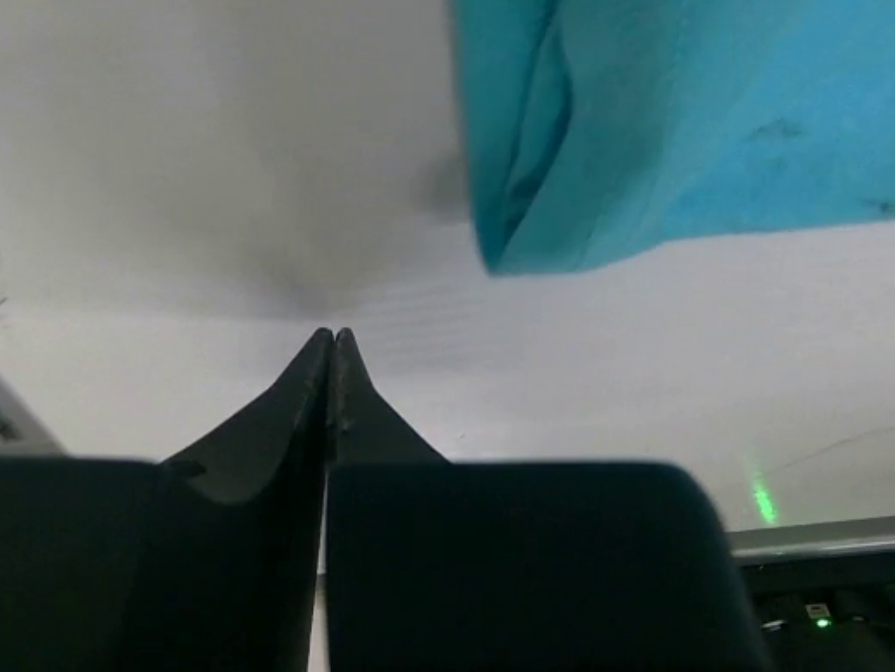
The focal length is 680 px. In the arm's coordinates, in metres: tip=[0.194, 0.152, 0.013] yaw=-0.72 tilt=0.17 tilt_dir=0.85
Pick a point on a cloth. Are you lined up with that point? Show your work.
Cloth: at (682, 14)
Where the gripper would land: (331, 321)
Offset right in the picture ≈ 0.048 m
Offset up in the picture ≈ 0.077 m
Picture right, in the arm's axes = (cos(yaw), sin(yaw)) = (cos(-0.72), sin(-0.72)) = (0.752, -0.659)
Picture up, in the arm's axes = (-sin(yaw), cos(yaw)) = (0.659, 0.752)
Move = offset right × picture right + offset up × picture up = 0.048 × (0.752, -0.659) + 0.077 × (0.659, 0.752) = (0.087, 0.026) m
New position = tip + move = (0.194, 0.152) + (0.087, 0.026) = (0.281, 0.178) m
Distance to move = √(0.087² + 0.026²) = 0.091 m
Lined up (within 0.02 m)? 0.091 ≥ 0.02, so no
